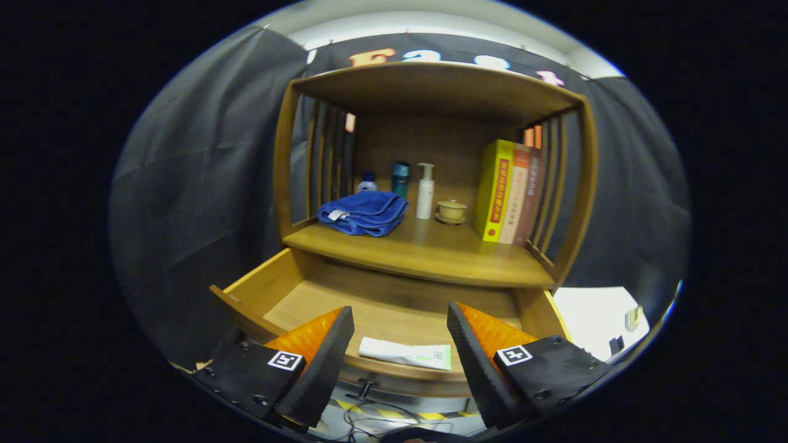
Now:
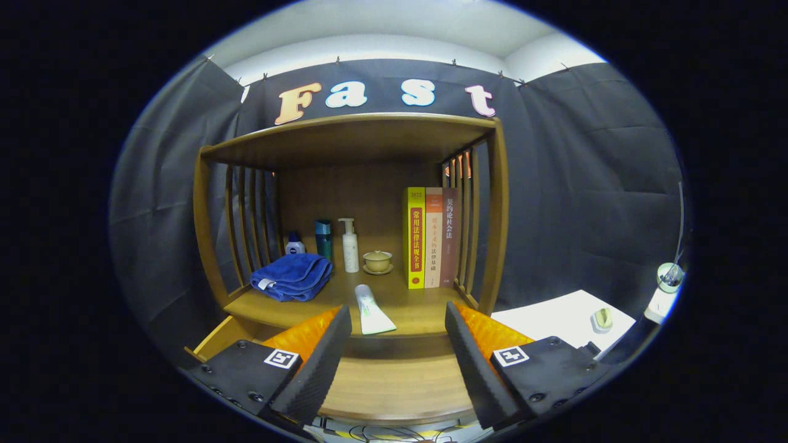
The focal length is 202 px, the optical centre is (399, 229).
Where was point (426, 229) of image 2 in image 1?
[511, 181]
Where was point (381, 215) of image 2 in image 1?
[461, 167]
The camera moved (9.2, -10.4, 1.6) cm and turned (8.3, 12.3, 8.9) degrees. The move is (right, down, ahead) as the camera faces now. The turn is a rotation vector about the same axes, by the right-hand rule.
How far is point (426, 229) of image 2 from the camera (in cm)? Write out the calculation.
In image 1: (511, 181)
Lens distortion: too large to triangulate
Depth by eye ≈ 47.7 cm
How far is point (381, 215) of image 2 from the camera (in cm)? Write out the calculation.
In image 1: (461, 167)
Lens distortion: too large to triangulate
Depth by eye ≈ 65.2 cm
